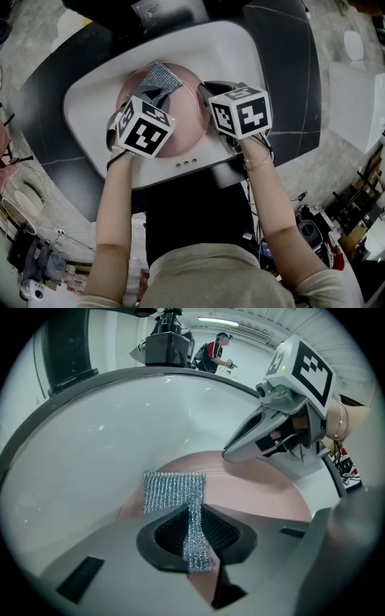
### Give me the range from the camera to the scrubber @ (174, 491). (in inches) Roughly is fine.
5 inches

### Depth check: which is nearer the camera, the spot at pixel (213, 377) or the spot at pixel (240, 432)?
the spot at pixel (240, 432)

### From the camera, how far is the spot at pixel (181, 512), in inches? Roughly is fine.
4 inches

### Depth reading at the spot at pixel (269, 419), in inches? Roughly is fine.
3 inches

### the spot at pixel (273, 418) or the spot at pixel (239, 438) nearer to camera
the spot at pixel (273, 418)

